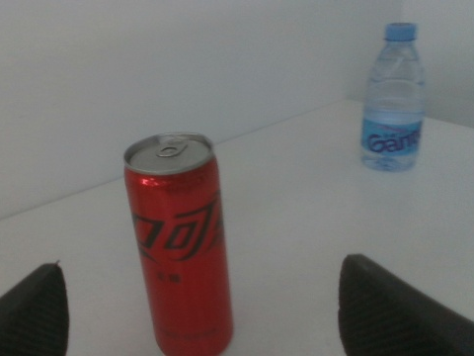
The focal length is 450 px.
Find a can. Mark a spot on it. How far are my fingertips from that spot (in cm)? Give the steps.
Where the fingertips would meet: pixel (206, 288), depth: about 11.9 cm
Can: pixel (176, 242), depth: about 25.1 cm
Ahead = object depth - fingertip depth = 25.1 - 11.9 = 13.2 cm
Right of the fingertips: about -1.3 cm
Down from the fingertips: about 0.6 cm
Straight-line distance = sqrt(ahead^2 + right^2 + down^2) = sqrt(13.2^2 + (-1.3)^2 + 0.6^2) = 13.3 cm
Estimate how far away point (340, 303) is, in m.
0.118
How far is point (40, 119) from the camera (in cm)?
50.9
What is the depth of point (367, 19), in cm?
76.7
